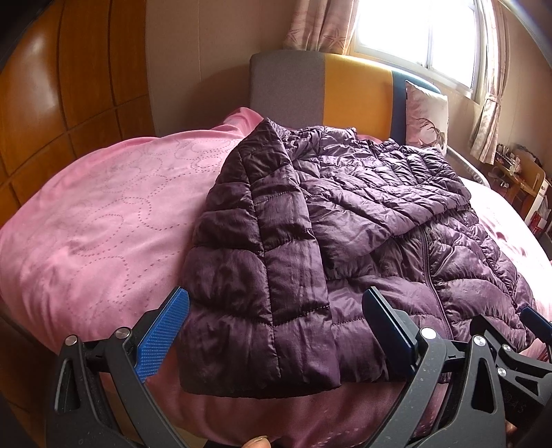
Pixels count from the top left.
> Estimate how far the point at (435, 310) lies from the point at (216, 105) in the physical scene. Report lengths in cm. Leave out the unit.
159.5
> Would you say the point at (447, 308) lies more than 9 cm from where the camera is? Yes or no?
yes
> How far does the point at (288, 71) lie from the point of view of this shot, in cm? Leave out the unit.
90.8
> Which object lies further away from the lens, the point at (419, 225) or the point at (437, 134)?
point at (437, 134)
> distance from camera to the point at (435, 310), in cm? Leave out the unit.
14.7
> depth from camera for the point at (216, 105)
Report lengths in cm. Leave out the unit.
128.3
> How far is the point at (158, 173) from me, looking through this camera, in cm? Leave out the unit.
40.7
